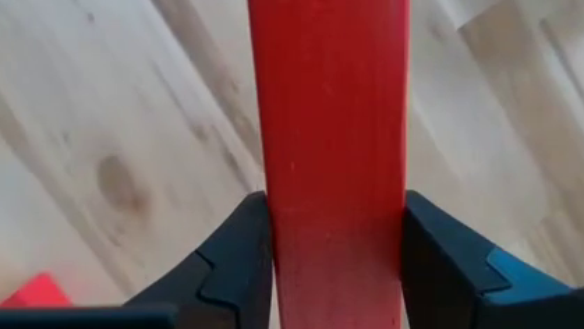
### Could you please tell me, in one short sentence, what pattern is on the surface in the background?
It has a wood grain pattern with light and brown streaks and a dark knot.

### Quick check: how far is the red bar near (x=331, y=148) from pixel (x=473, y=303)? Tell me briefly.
Just about 3.7 cm.

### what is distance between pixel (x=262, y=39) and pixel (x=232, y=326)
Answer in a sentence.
They're about 4.8 cm apart.

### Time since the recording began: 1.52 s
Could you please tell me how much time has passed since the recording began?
1.52 s

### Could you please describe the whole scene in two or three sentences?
A long, smooth red block is between two dark gripper fingers. Below it is a pale wooden surface, and part of another red item shows in the lower left corner.

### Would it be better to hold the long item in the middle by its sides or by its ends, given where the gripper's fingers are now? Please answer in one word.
Sides

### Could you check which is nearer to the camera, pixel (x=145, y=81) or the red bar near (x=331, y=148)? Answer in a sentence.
That's the red bar near (x=331, y=148).

